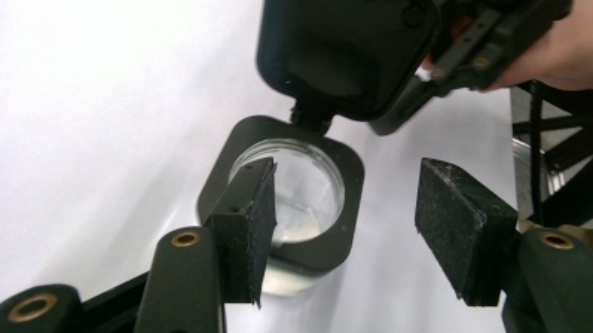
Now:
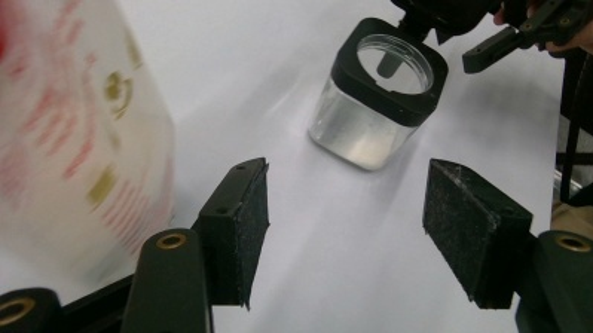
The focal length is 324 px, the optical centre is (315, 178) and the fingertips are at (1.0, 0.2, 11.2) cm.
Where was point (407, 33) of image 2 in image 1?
[303, 128]
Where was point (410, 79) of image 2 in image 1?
[320, 193]
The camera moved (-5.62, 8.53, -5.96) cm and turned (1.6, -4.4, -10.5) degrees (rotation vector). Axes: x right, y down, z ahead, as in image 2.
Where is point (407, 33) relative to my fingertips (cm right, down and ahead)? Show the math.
In image 1: (303, 128)
Lens distortion: small
Corrected for the turn = (303, 128) rotated by (-1.6, 4.4, 10.5) degrees = (336, 138)
Parallax in y = 138 - 33 = 105 px
Pixels from centre = 138 - 178 = -40 px
Depth = (focal length × move down - pixels from centre × move ahead) / parallax = (324 × 8.53 - (-40) × (-5.96)) / 105 = (2763.72 - 238.4) / 105 = 2525.32 / 105 = 24.1 cm
Right of the camera = (x - centre x) × depth / focal length = (407 - 315) × 24.1 / 324 = 6.8 cm
Down from the camera = (y - centre y) × depth / focal length = (33 - 178) × 24.1 / 324 = -10.8 cm
Offset = (right, down, depth) - fingertips = (6.8, -10.8, 24.1) - (1.0, 0.2, 11.2) = (5.8, -11.0, 12.9) cm
Between the fingers? no
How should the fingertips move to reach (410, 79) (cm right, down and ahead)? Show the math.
In image 1: (320, 193)
Lens distortion: small
Corrected for the turn = (320, 193) rotated by (-1.6, 4.4, 10.5) degrees = (341, 205)
Parallax in y = 205 - 79 = 126 px
Pixels from centre = 205 - 178 = 27 px
Depth = (focal length × move down - pixels from centre × move ahead) / parallax = (324 × 8.53 - 27 × (-5.96)) / 126 = (2763.72 - (-160.92)) / 126 = 2924.64 / 126 = 23.2 cm
Right of the camera = (x - centre x) × depth / focal length = (410 - 315) × 23.2 / 324 = 6.8 cm
Down from the camera = (y - centre y) × depth / focal length = (79 - 178) × 23.2 / 324 = -7.1 cm
Offset = (right, down, depth) - fingertips = (6.8, -7.1, 23.2) - (1.0, 0.2, 11.2) = (5.8, -7.3, 12.0) cm
Between the fingers? no
